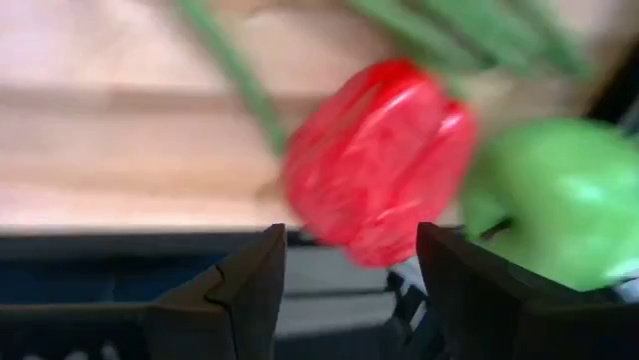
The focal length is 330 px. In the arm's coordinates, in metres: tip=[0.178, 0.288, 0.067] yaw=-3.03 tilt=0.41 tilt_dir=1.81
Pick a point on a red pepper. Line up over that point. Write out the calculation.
Red pepper: pixel (377, 154)
Where the gripper would land: (349, 180)
Error right in the picture ≈ 0.011 m
Error up in the picture ≈ 0.009 m
Picture right, in the arm's axes = (cos(yaw), sin(yaw)) = (cos(-3.03), sin(-3.03)) = (-0.994, -0.111)
Picture up, in the arm's axes = (-sin(yaw), cos(yaw)) = (0.111, -0.994)
Move = error right * picture right + error up * picture up = 0.011 * (-0.994, -0.111) + 0.009 * (0.111, -0.994) = (-0.010, -0.010) m
Target = tip + move = (0.178, 0.288) + (-0.010, -0.010) = (0.168, 0.278) m
Distance to move = sqrt((-0.010)^2 + (-0.010)^2) = 0.014 m
Already lined up (within 0.02 m)? 0.014 < 0.02, so yes
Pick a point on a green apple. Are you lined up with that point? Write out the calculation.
Green apple: pixel (549, 196)
Where the gripper would land: (349, 180)
Error right in the picture ≈ 0.085 m
Error up in the picture ≈ -0.010 m
Picture right, in the arm's axes = (cos(yaw), sin(yaw)) = (cos(-3.03), sin(-3.03)) = (-0.994, -0.111)
Picture up, in the arm's axes = (-sin(yaw), cos(yaw)) = (0.111, -0.994)
Move = error right * picture right + error up * picture up = 0.085 * (-0.994, -0.111) + (-0.010) * (0.111, -0.994) = (-0.086, 0.001) m
Target = tip + move = (0.178, 0.288) + (-0.086, 0.001) = (0.092, 0.289) m
Distance to move = sqrt((-0.086)^2 + 0.001^2) = 0.086 m
Lined up (within 0.02 m)? 0.086 >= 0.02, so no
